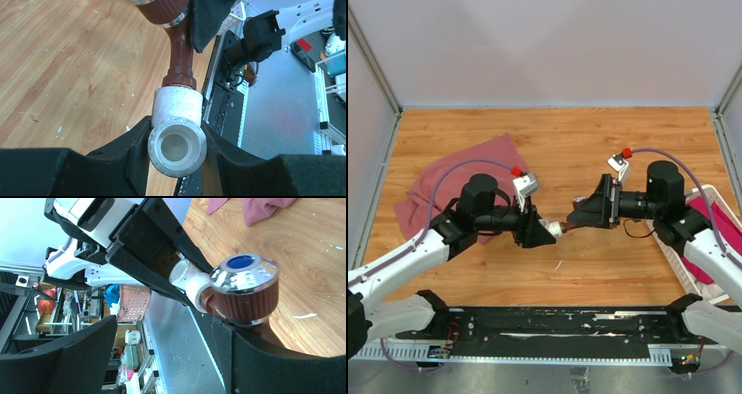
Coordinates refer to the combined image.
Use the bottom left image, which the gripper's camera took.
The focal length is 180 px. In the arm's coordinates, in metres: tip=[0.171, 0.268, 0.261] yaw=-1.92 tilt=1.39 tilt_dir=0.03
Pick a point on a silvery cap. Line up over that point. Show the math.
Silvery cap: pixel (245, 289)
Where the gripper would land: (317, 330)
Error right in the picture ~ 0.076 m, ignoring height (the point only appears left of the landing spot because of the viewpoint)
Error up in the picture ~ 0.004 m
Picture right, in the arm's axes = (cos(yaw), sin(yaw)) = (cos(-1.92), sin(-1.92)) = (-0.342, -0.940)
Picture up, in the arm's axes = (-sin(yaw), cos(yaw)) = (0.940, -0.342)
Move = error right * picture right + error up * picture up = 0.076 * (-0.342, -0.940) + 0.004 * (0.940, -0.342) = (-0.022, -0.073) m
New position = tip + move = (0.171, 0.268) + (-0.022, -0.073) = (0.149, 0.195) m
Distance to move = sqrt((-0.022)**2 + (-0.073)**2) = 0.076 m
Lined up before moving (within 0.02 m)? 0.076 >= 0.02, so no
